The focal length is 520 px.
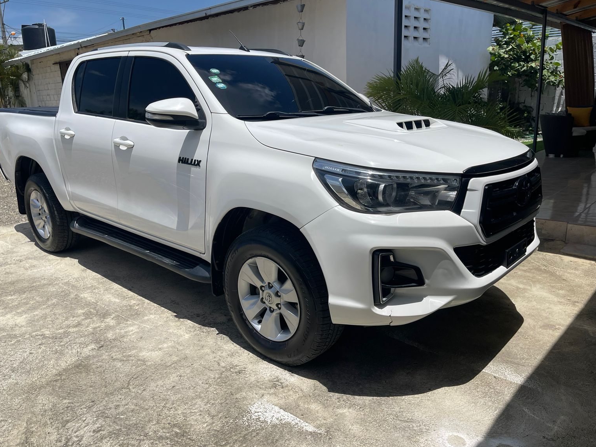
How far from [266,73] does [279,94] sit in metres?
0.25

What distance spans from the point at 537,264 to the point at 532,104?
12.0m

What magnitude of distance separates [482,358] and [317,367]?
1.02 m

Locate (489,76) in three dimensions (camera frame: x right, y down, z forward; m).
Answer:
(2.45, -1.88, 6.70)

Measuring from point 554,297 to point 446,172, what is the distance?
6.77ft

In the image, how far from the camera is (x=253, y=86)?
3.65 m

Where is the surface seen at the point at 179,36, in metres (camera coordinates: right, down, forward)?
(-3.07, -4.84, 13.42)

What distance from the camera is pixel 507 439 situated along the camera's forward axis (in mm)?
2472

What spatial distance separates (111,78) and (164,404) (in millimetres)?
2751

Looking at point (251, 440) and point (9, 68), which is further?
point (9, 68)

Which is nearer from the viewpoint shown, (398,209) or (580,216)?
(398,209)

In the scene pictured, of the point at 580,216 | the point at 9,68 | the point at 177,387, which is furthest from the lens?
the point at 9,68

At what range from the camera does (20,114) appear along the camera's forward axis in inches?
209

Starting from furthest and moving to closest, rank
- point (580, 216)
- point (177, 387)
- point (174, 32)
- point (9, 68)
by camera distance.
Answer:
point (9, 68) → point (174, 32) → point (580, 216) → point (177, 387)

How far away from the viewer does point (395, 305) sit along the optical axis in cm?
268

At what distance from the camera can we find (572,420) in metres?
2.61

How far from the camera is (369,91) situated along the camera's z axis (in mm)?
7217

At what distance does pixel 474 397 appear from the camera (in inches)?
111

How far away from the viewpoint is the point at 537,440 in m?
2.46

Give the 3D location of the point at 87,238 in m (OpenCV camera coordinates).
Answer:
(-2.40, 0.17, 5.93)

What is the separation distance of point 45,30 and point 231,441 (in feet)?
100

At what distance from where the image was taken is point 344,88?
175 inches

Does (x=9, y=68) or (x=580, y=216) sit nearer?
(x=580, y=216)
